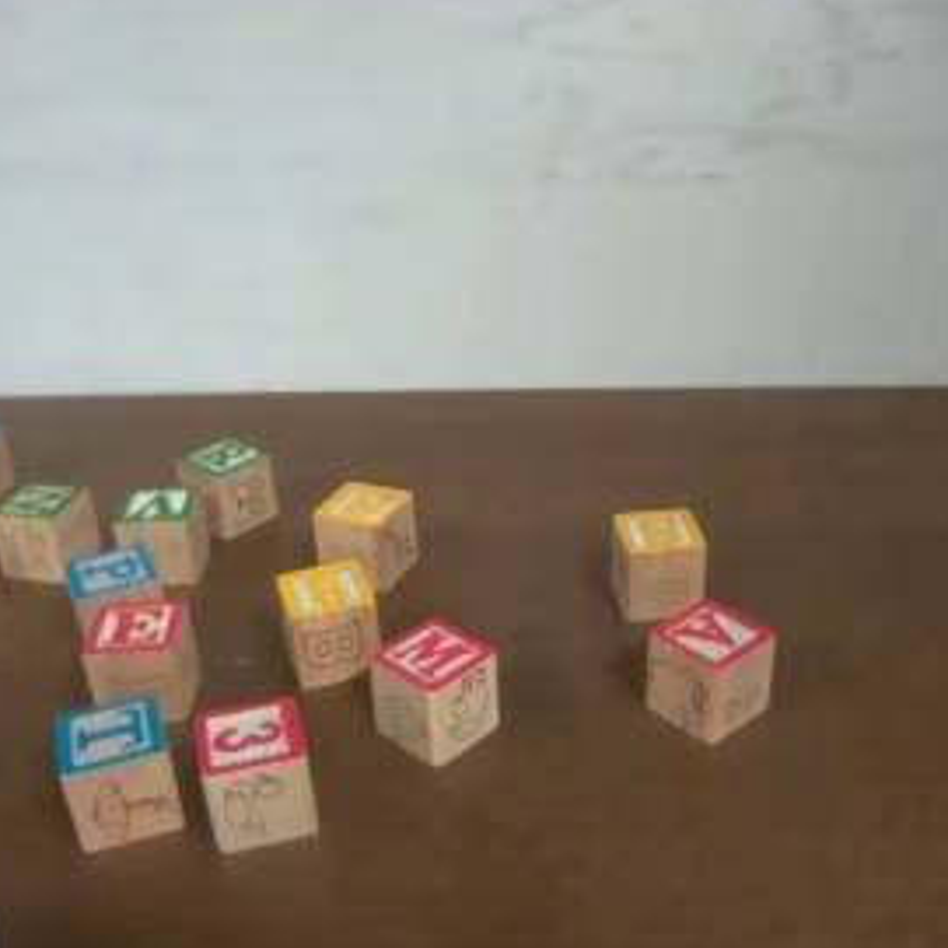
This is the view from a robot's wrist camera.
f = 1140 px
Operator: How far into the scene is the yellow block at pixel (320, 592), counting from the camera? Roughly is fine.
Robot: 399 millimeters
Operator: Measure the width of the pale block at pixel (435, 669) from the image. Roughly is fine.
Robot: 41 millimeters
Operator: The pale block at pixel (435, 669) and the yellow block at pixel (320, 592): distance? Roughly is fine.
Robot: 63 millimeters
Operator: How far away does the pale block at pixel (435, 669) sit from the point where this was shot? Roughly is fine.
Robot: 359 millimeters
